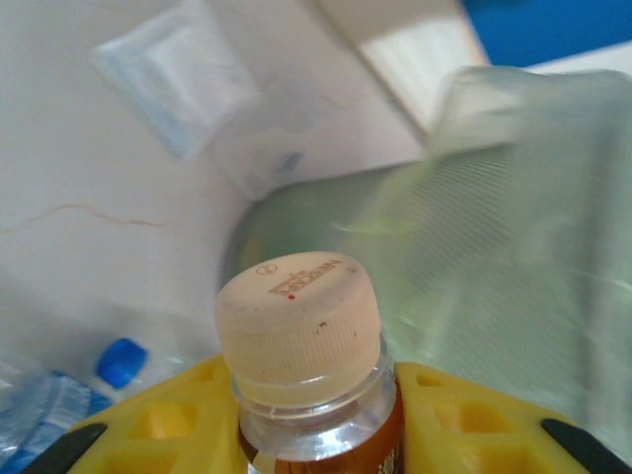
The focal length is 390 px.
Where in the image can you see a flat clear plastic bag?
[179,89]

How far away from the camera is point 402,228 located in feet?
0.701

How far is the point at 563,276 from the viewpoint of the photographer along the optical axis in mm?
146

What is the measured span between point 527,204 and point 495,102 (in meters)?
0.063

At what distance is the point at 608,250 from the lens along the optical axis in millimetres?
147

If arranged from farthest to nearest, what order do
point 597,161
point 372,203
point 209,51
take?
point 209,51 > point 372,203 > point 597,161

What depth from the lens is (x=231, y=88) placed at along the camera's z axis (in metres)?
0.346

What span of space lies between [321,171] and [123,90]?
217mm

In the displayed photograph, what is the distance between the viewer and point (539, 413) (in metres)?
0.065

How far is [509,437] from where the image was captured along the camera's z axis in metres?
0.059

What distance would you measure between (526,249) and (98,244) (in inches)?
10.45

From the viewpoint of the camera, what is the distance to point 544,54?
44.6cm

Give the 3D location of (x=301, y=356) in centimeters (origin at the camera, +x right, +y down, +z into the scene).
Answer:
(-0.2, 2.0, 6.3)

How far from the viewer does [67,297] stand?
258mm

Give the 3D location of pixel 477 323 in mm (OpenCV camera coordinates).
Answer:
(70, 38, 168)

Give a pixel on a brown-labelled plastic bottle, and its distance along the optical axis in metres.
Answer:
(298,331), 0.063 metres

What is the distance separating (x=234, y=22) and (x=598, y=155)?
0.314 meters

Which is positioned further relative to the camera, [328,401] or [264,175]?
[264,175]

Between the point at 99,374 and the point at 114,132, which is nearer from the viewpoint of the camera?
the point at 99,374
